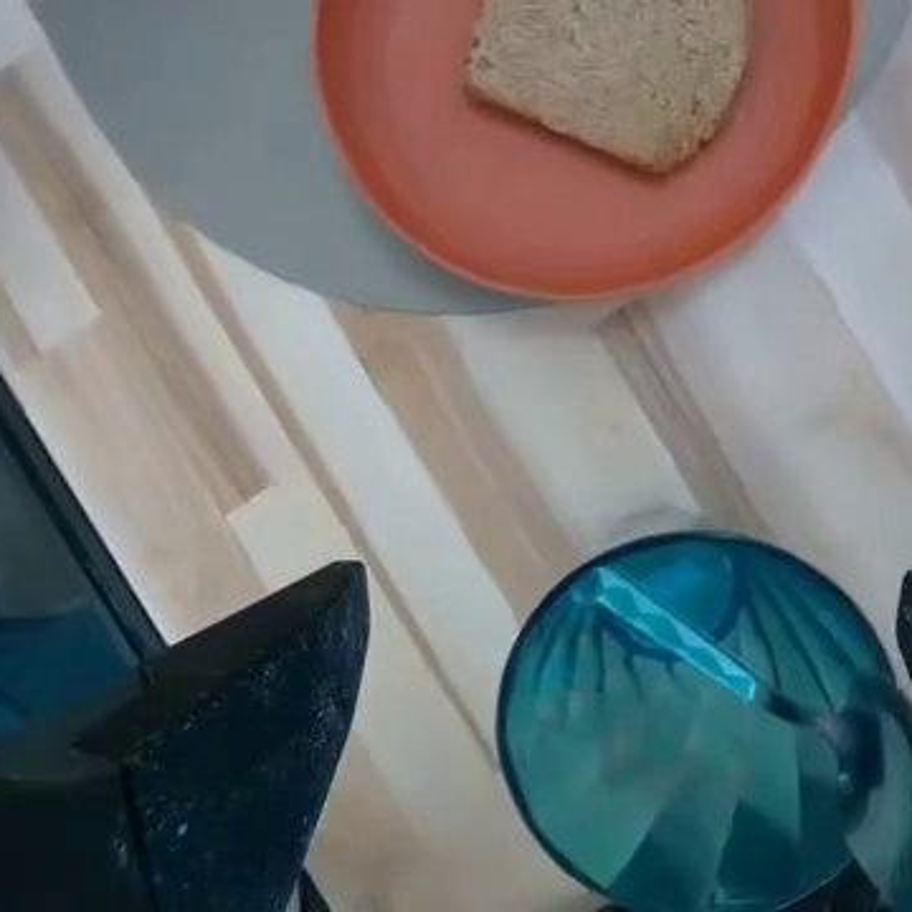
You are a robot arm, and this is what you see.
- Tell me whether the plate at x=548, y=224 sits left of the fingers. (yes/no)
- Yes.
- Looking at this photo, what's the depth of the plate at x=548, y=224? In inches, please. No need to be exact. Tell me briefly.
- The camera is 13 inches from the plate at x=548, y=224.
